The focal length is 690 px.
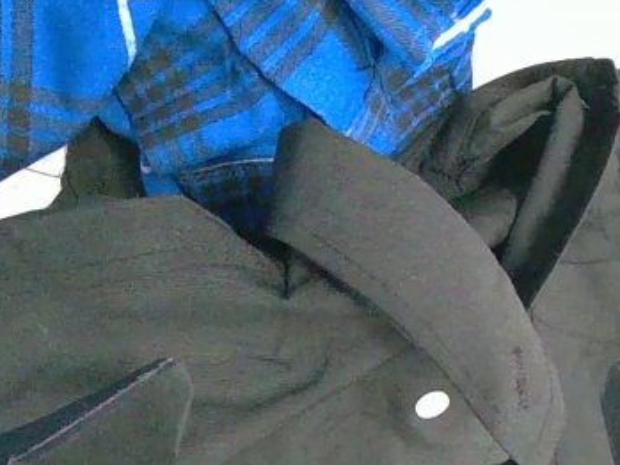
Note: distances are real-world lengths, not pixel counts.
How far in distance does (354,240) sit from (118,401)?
0.275ft

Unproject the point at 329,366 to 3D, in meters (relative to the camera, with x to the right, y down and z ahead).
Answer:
(0.006, 0.038, 0.196)

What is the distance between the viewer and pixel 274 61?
26.5cm

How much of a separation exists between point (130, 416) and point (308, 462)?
0.381 ft

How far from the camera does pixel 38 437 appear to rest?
10.3cm

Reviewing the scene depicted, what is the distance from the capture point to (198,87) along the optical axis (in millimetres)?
286

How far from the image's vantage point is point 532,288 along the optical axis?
0.872ft

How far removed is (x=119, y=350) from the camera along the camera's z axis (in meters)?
0.21

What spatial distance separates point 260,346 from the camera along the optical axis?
0.648ft

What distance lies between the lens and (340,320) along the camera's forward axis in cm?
19.0

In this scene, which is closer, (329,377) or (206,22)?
(329,377)

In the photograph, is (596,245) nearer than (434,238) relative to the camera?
No

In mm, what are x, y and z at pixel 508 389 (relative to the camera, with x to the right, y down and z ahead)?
(55, 43, 182)

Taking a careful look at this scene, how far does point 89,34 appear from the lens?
10.41 inches

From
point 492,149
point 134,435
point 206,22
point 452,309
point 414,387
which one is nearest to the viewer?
point 134,435

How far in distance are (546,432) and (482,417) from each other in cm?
2.5

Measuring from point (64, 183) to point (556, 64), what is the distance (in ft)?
0.78

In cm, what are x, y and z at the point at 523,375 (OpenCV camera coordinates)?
(6.0, 4.0, 18.7)

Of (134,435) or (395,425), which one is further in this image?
(395,425)

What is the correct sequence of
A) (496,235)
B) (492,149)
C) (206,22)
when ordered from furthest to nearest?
1. (492,149)
2. (496,235)
3. (206,22)

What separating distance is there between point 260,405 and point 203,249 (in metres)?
0.05

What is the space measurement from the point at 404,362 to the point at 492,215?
11.4 centimetres

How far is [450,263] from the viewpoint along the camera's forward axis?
191 millimetres
